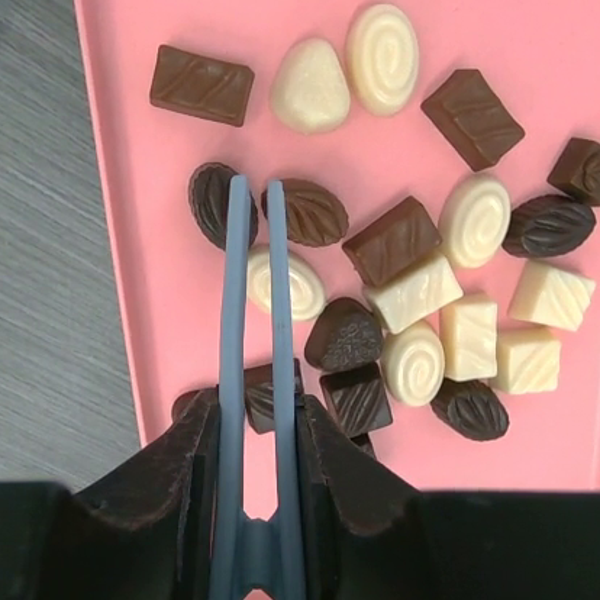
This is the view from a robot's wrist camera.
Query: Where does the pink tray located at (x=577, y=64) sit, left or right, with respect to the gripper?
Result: right
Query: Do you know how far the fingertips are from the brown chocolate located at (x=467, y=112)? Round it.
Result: 14 cm
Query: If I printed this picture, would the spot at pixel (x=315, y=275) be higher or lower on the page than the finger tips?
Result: higher
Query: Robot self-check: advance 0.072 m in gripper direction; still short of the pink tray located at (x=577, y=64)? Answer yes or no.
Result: yes
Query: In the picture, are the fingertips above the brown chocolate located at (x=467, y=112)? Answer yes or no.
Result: no
